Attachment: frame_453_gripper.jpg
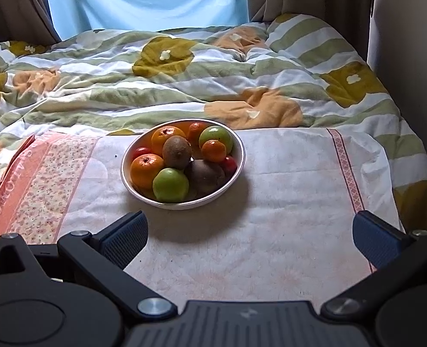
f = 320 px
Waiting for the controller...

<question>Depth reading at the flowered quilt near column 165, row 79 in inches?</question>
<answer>43</answer>
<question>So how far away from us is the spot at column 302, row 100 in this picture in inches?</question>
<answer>36</answer>
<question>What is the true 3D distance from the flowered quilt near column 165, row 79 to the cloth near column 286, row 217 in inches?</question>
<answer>31</answer>
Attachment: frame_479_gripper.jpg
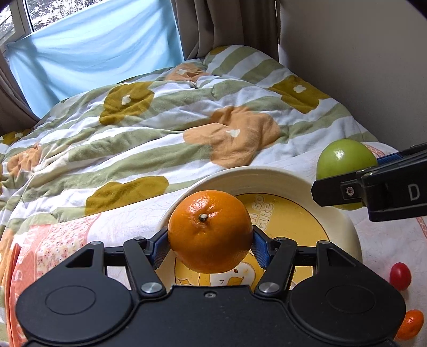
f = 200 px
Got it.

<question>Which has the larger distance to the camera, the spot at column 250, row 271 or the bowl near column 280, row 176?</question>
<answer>bowl near column 280, row 176</answer>
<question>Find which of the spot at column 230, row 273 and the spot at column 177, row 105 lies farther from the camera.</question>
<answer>spot at column 177, row 105</answer>
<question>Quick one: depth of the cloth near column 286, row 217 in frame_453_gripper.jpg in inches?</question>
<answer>18</answer>
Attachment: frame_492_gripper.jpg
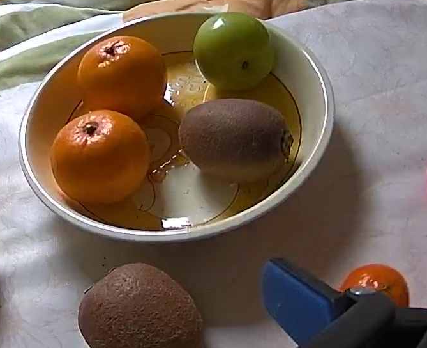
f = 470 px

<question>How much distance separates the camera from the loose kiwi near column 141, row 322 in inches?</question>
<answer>8</answer>
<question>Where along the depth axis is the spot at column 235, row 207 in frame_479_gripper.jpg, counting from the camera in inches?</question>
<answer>5</answer>
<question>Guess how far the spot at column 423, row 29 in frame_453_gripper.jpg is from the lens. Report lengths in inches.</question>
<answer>35</answer>
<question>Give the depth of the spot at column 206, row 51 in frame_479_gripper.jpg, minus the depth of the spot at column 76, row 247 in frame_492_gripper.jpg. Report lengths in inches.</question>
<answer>26</answer>
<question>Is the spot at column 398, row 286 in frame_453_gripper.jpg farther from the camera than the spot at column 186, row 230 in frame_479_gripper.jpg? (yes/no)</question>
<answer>No</answer>
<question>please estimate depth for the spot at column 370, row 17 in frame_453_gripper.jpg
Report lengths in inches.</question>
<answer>51</answer>
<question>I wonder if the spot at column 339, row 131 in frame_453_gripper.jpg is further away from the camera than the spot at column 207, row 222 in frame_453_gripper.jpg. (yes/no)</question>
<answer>Yes</answer>
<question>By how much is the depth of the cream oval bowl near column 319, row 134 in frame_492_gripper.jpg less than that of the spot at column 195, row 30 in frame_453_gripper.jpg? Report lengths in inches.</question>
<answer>45</answer>
